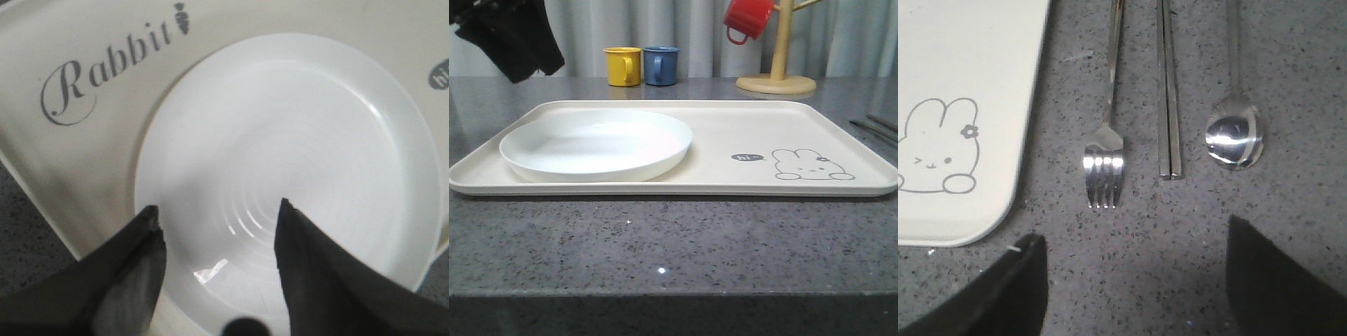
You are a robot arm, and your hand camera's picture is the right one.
The estimated depth of the fork near x=1107, y=130 from the camera is 10.7 inches.
In camera coordinates, the surface at x=1185, y=275 has a depth of 9.1 inches.
Of the surface at x=1264, y=299 and the surface at x=1032, y=8, the one nearer the lens is the surface at x=1264, y=299.
In terms of distance to the camera, between the surface at x=1279, y=54 and the surface at x=1178, y=306 the larger belongs to the surface at x=1279, y=54.
The depth of the surface at x=934, y=276 is 9.5 inches.
Relative to the camera, the surface at x=1262, y=198 sits at a depth of 9.7 inches.
